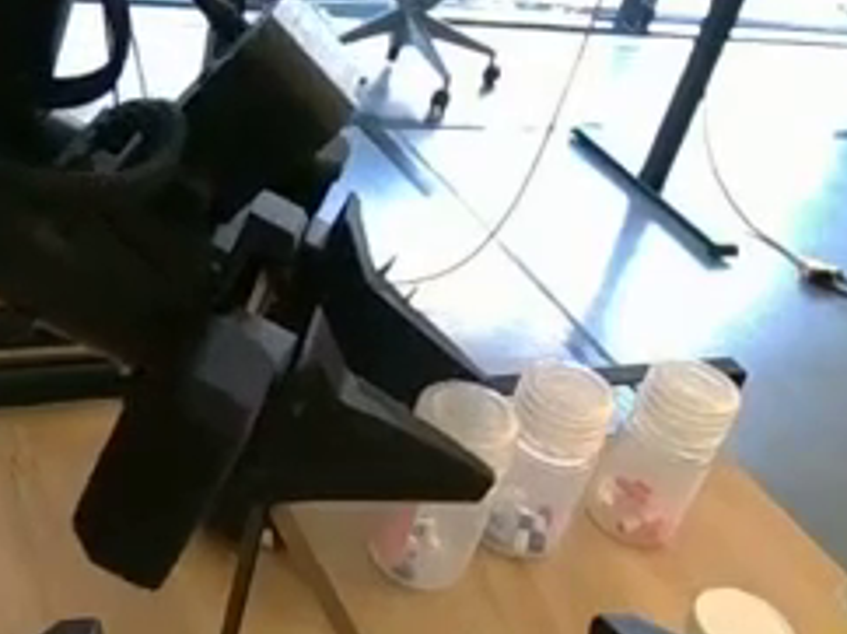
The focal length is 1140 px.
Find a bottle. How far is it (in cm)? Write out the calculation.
Pixel: (565, 401)
Edges: (513, 554), (576, 364)
Apparent span = sqrt((576 - 513)**2 + (554 - 364)**2) = 200 px
Actual span ~ 6.5 cm
Depth = focal length * actual span / apparent span = 1140 * 6.5 / 200 = 37.0 cm
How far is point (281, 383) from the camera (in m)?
0.288
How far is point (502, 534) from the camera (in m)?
0.375
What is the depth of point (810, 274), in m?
2.958
